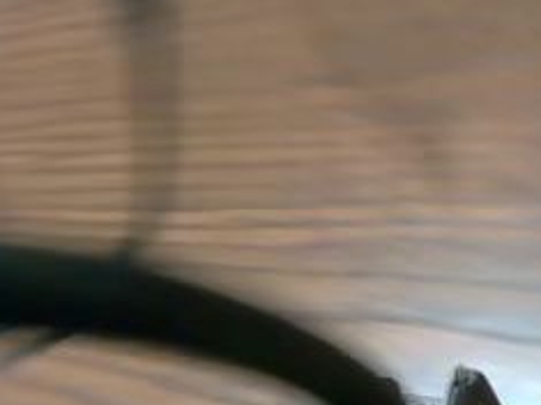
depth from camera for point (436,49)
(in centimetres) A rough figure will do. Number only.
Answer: 22
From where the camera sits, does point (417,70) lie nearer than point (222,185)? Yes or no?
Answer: yes
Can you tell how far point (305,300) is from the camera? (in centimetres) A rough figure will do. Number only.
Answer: 25
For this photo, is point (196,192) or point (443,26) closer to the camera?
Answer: point (443,26)
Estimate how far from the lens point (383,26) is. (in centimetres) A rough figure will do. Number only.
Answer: 23
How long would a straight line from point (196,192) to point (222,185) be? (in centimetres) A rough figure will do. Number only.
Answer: 1
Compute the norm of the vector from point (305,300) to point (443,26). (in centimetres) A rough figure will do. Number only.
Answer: 10
